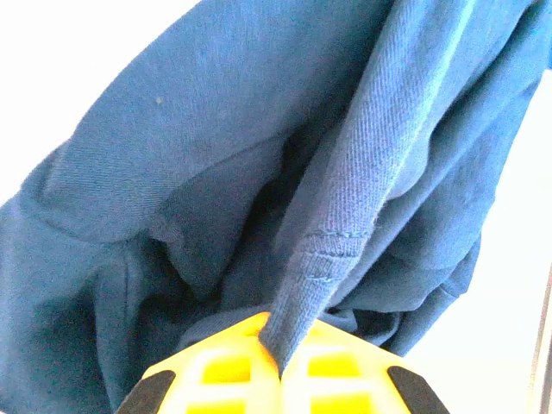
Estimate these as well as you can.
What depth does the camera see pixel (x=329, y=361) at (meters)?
0.070 m.
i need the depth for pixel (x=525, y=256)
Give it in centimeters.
That's 43.1 cm.
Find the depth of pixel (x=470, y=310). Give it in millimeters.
It's about 353 mm away.
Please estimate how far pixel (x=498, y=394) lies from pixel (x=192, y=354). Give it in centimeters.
approx 35.2 cm
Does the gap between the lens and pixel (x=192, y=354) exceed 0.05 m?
yes
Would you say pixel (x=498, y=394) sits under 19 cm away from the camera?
no
